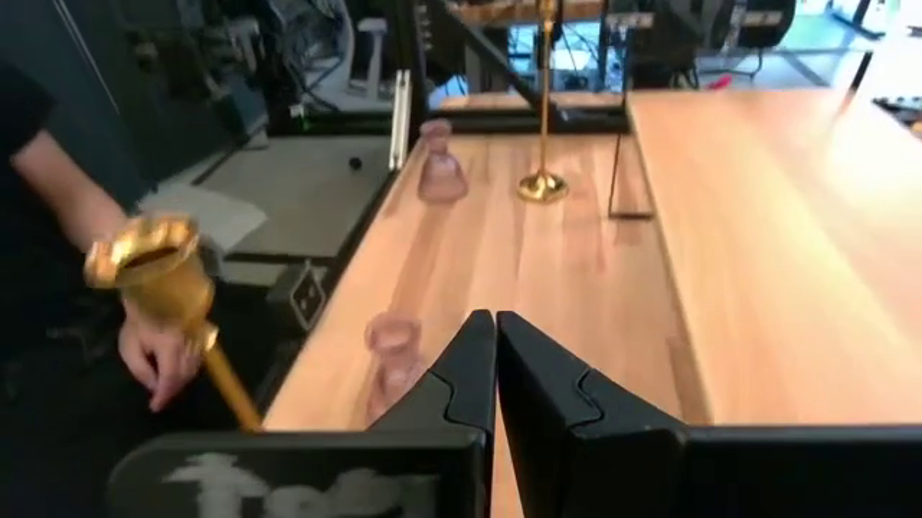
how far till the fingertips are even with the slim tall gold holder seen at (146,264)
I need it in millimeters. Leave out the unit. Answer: 36
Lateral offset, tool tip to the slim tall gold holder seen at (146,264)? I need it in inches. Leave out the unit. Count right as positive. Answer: -4.2
